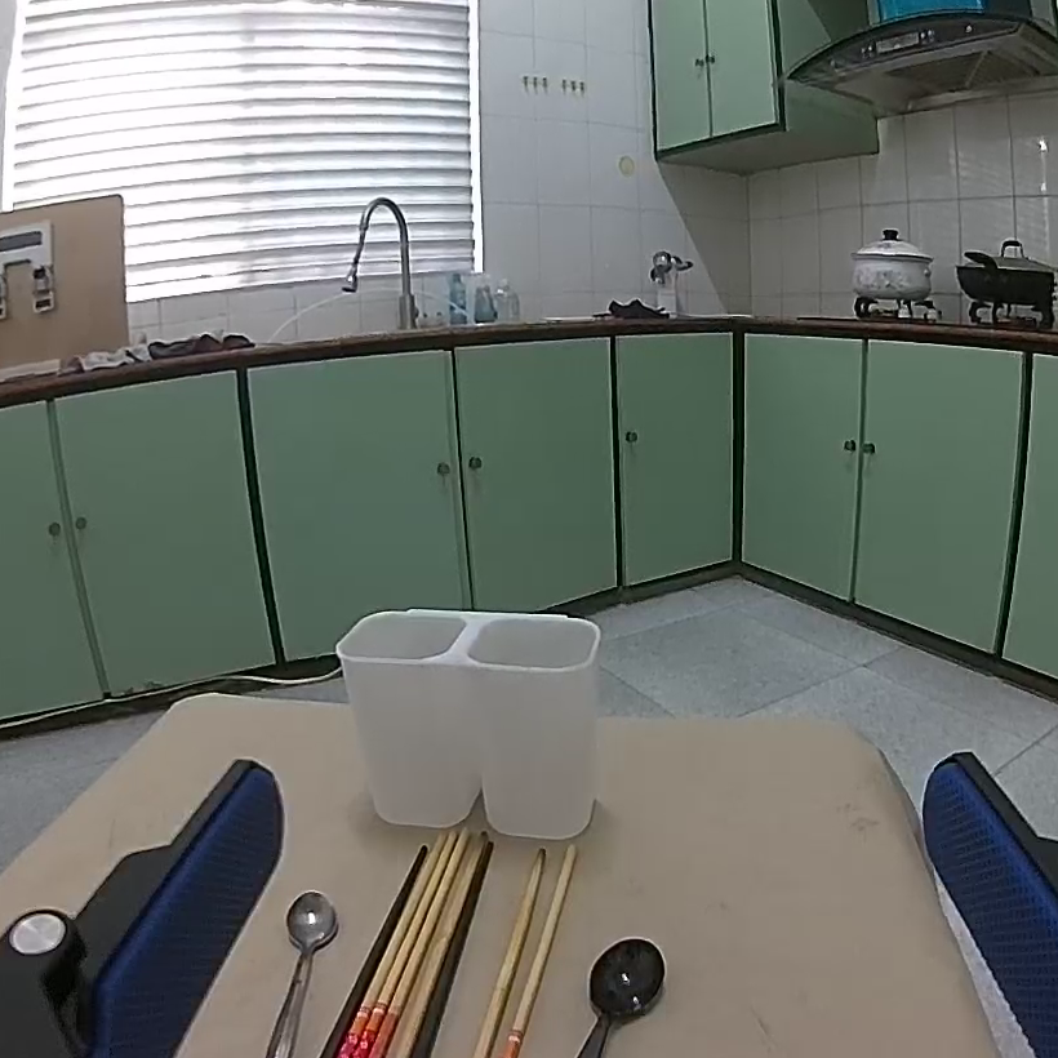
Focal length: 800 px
Between the claim that the black spoon located at 604,1026 is further left than the metal spoon located at 297,992 and the claim that the metal spoon located at 297,992 is further left than the black spoon located at 604,1026, which is correct, the first claim or the second claim?
(A) the first claim (B) the second claim
-> (B) the second claim
If the black spoon located at 604,1026 and the metal spoon located at 297,992 were swept leftward together in the camera's view, which of the black spoon located at 604,1026 or the metal spoon located at 297,992 would be at the back, liable to be bumped from behind?
(A) the metal spoon (B) the black spoon
-> (B) the black spoon
